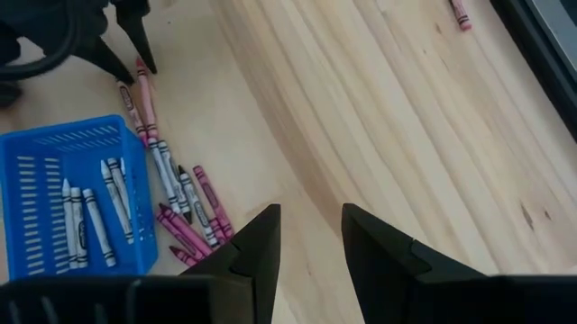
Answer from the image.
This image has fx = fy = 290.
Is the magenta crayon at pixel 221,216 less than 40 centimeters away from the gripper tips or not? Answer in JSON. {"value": true}
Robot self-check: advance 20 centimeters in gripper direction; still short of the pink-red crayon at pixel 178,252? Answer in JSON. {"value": false}
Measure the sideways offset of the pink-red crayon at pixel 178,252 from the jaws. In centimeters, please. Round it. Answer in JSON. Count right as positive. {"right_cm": -12}
